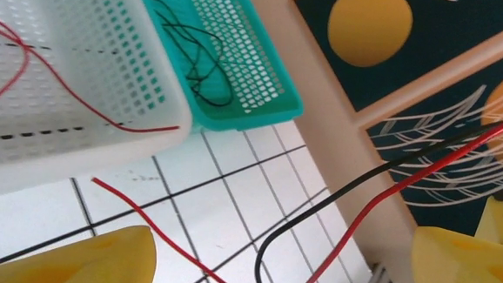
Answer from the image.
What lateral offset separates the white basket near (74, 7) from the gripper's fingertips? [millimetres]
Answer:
Left: 229 mm.
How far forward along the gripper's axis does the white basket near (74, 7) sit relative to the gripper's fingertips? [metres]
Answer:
0.325 m.
